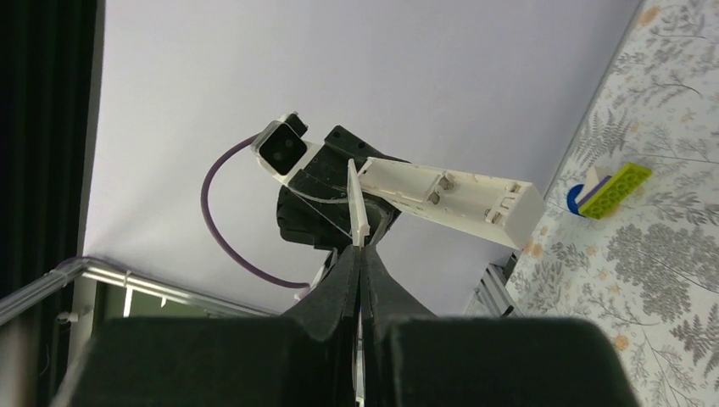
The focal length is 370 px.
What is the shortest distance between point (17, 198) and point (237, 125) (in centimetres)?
193.7

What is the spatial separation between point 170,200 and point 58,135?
1.96 metres

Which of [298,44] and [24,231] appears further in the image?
[24,231]

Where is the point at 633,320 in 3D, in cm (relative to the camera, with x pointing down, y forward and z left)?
(13.1, 42.4, -31.6)

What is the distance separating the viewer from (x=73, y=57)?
2.05 m

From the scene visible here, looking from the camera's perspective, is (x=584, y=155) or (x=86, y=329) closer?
(x=584, y=155)

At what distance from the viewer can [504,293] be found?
28.85 inches

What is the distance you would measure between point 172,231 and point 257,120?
1.108 feet

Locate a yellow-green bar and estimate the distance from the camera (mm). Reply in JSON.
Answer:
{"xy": [615, 188], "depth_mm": 490}

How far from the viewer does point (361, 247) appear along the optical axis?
0.14 m

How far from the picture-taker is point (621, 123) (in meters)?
0.55

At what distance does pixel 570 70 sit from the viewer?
703 mm

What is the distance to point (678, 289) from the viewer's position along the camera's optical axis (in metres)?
0.38

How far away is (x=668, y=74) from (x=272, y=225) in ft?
2.43

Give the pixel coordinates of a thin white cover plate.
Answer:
[357,203]

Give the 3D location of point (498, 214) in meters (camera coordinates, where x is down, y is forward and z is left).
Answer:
(0.003, 0.181, -0.067)

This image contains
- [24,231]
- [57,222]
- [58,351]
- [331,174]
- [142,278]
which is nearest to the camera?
[331,174]

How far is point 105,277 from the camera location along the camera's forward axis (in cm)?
86.8

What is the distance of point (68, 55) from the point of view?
80.05 inches
